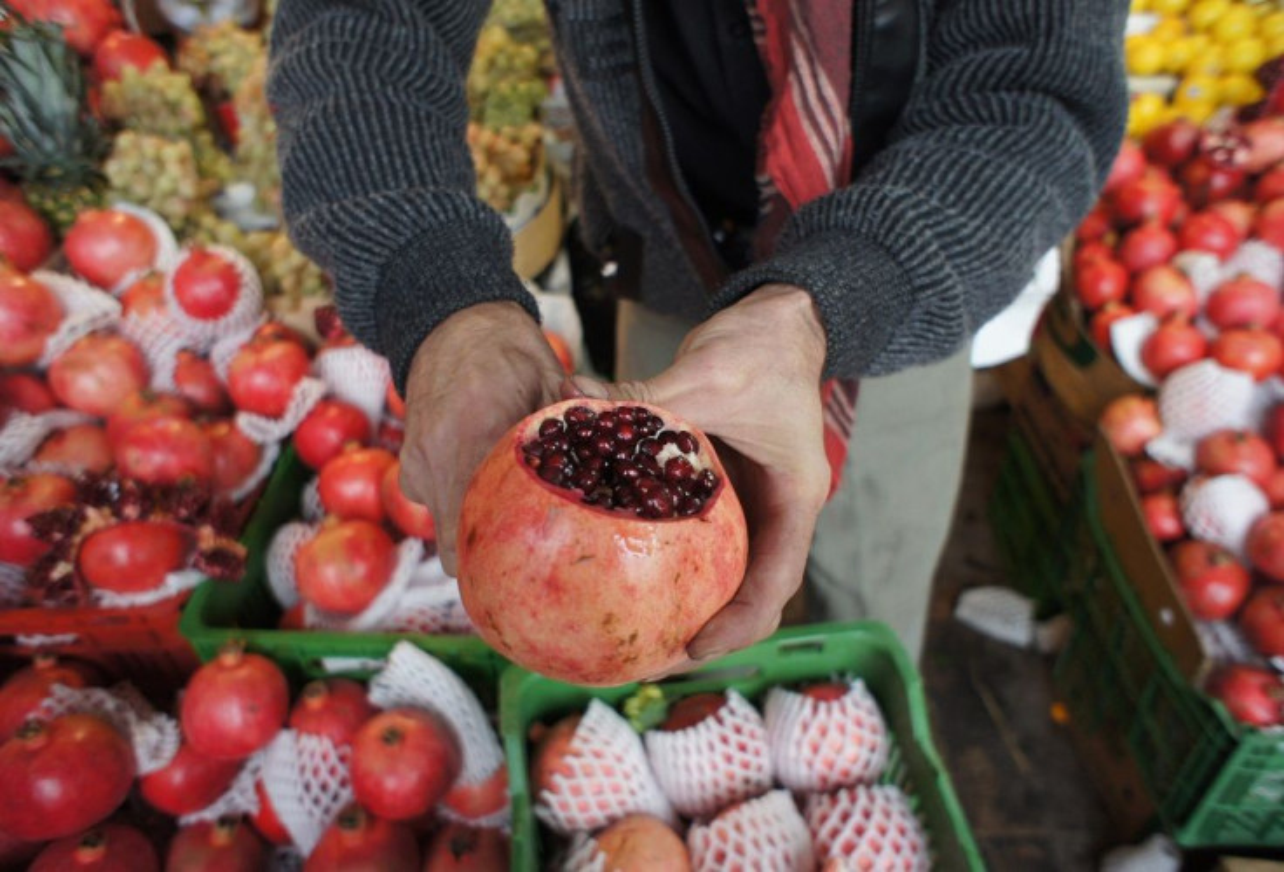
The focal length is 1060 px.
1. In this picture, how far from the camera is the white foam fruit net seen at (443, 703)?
721 mm.
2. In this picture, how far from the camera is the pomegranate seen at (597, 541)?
460 mm.
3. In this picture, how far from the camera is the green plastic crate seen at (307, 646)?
744 mm.
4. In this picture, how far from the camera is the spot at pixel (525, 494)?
465 mm.
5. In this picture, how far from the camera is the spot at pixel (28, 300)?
870 mm.
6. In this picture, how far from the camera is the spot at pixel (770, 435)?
517 mm.
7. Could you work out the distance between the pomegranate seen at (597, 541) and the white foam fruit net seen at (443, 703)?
316 mm.
